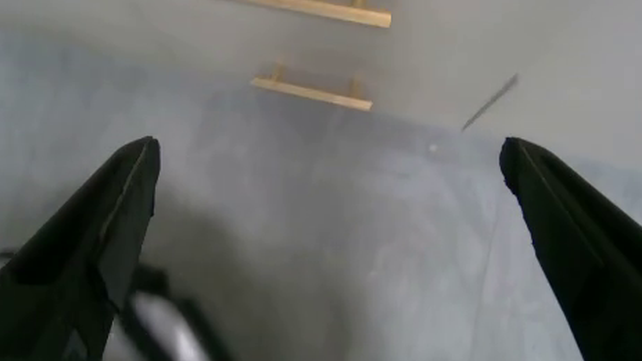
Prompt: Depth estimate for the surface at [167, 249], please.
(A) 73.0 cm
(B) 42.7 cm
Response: (A) 73.0 cm

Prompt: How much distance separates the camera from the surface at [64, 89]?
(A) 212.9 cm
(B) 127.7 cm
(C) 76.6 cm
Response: (C) 76.6 cm

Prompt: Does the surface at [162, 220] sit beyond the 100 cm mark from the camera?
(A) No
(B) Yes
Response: (A) No

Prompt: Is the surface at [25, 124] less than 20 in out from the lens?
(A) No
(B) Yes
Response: (A) No

